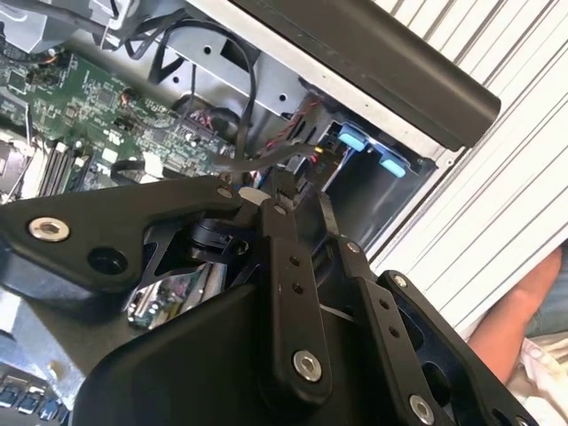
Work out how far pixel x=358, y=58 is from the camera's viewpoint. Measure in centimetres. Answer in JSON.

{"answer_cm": 17.8}

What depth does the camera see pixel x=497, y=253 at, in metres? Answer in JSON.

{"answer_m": 0.440}

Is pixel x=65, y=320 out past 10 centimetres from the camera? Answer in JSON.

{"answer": false}

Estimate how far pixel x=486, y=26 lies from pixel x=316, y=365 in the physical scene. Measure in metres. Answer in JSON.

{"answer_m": 0.382}

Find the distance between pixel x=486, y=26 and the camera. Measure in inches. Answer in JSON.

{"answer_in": 12.9}

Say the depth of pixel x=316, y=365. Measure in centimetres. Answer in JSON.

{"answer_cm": 6.5}

